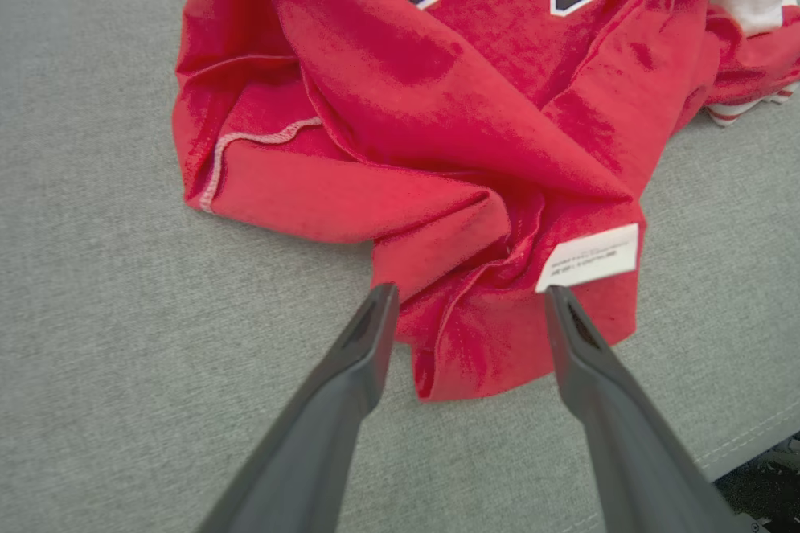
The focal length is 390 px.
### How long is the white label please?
roughly 3.1 cm

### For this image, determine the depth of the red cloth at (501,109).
roughly 13.2 cm

